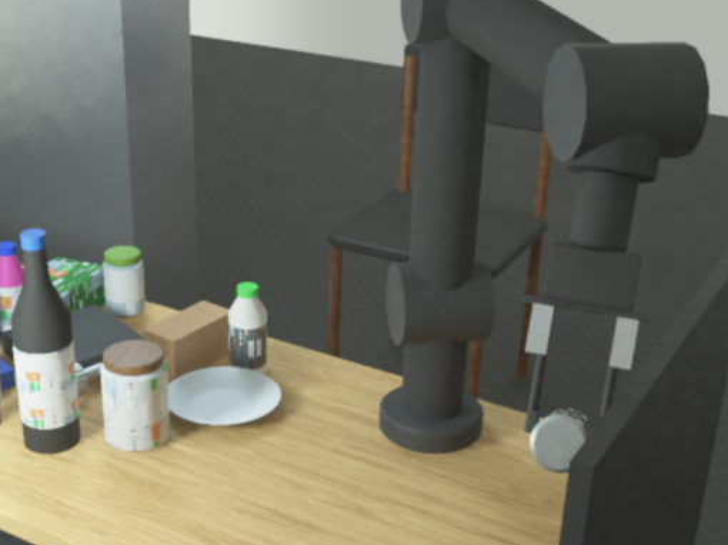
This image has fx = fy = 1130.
From the camera's point of view, which is nearer: the surface at (675, 131) or the bottle at pixel (44, 355)?

The surface at (675, 131).

Tell which is farther away: the surface at (4, 32) or the surface at (234, 328).

The surface at (4, 32).

Checking: how far is the surface at (628, 347) from my camera right now? (Unit: m)

1.07 m.

Seen from the camera, which is farther off, the surface at (129, 367) or the surface at (114, 333)?

The surface at (114, 333).

Depth to the surface at (37, 425), please. (Unit: m)

1.47 m.

